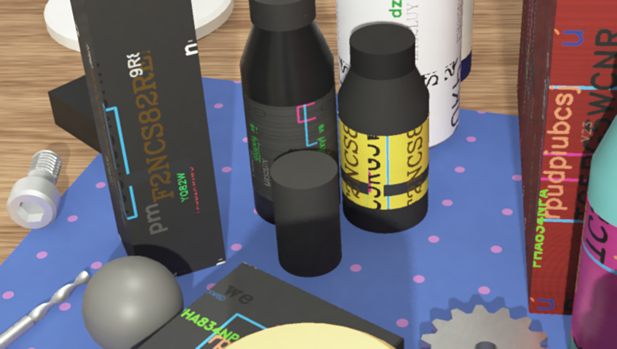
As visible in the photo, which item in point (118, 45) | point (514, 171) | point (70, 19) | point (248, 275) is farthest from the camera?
point (70, 19)

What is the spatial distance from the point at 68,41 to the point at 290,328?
1.463 ft

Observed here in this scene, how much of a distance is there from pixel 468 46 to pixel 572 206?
0.22 meters

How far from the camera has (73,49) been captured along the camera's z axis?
676 mm

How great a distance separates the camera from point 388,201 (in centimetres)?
49.0

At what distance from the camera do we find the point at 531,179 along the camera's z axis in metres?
0.46

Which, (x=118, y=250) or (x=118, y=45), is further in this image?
(x=118, y=250)

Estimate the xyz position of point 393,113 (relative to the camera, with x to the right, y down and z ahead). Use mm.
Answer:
(39, -28, 463)

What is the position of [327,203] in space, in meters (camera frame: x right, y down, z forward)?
(0.009, 0.013, 0.458)

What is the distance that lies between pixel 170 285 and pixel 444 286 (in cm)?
12.6

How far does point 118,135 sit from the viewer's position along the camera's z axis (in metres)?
0.43

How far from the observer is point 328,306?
0.42 metres

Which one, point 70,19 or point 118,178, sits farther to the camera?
point 70,19

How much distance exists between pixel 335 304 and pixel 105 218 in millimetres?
136

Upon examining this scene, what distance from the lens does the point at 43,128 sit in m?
0.60

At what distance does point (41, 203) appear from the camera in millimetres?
509

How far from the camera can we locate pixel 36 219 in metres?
0.52
